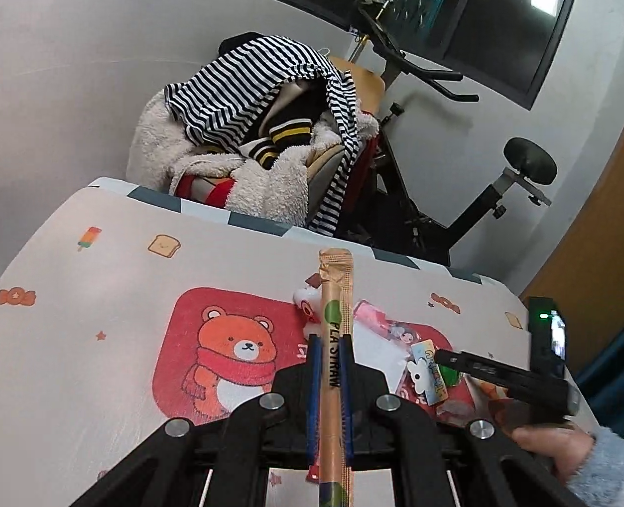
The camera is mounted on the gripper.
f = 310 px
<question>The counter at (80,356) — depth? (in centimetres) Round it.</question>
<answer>23 cm from the camera.</answer>
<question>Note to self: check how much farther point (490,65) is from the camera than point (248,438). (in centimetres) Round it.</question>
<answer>It's 95 cm farther away.</answer>
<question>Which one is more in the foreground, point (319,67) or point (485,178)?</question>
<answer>That's point (319,67).</answer>
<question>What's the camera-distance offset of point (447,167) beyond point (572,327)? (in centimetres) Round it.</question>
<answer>My estimate is 64 cm.</answer>
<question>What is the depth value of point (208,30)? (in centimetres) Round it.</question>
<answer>Maybe 75 cm.</answer>
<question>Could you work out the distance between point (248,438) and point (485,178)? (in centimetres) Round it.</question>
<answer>133 cm or so.</answer>
